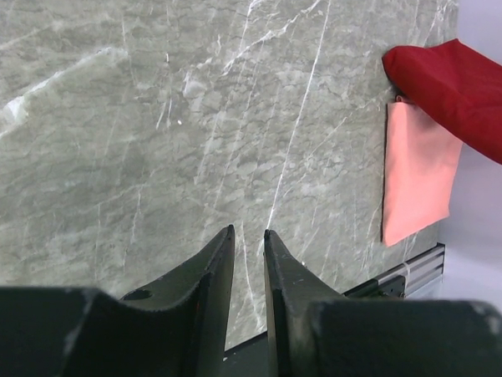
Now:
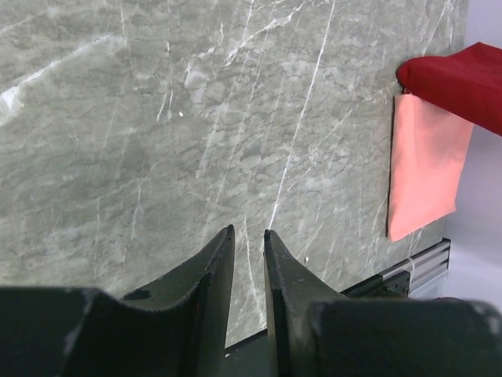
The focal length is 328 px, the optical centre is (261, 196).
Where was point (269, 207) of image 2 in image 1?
[265, 212]
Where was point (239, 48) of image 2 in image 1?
[235, 59]
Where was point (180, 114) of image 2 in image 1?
[179, 122]
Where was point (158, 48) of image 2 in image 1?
[157, 58]
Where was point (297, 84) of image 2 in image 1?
[292, 92]
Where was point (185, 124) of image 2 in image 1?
[183, 131]
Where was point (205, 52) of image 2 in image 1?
[203, 62]
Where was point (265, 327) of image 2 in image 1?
[262, 330]
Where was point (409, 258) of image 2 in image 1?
[404, 263]
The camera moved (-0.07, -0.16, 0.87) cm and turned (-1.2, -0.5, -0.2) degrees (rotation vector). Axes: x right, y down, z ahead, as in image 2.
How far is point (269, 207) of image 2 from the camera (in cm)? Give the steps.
In image 1: (265, 212)
Lens distortion: small
Without the rotation = (265, 212) rotated by (1.2, 0.5, 0.2) degrees = (268, 205)
Shift in y = 205 - 207 = -2 px, too small to triangulate
Depth ~ 37.2 cm
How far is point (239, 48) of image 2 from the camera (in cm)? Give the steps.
In image 1: (235, 59)
Lens distortion: small
Without the rotation = (235, 59) rotated by (1.2, 0.5, 0.2) degrees = (238, 51)
Shift in y = 51 - 48 = 3 px, too small to triangulate
Depth ~ 31.5 cm
